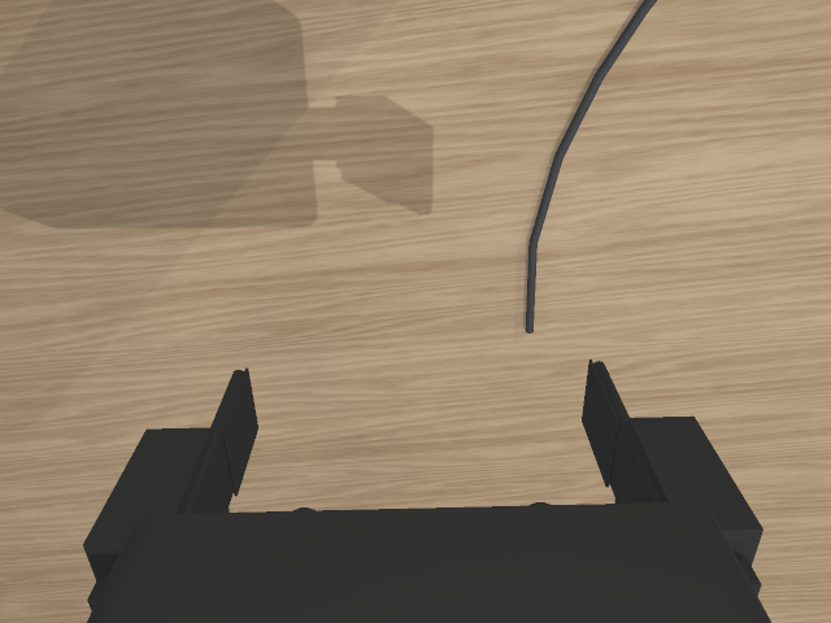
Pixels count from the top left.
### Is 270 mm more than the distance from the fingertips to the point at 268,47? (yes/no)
yes

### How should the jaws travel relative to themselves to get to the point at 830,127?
right by 133 mm / up by 44 mm / forward by 82 mm

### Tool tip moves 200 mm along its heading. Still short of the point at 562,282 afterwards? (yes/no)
no

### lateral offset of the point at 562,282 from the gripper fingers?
right by 54 mm

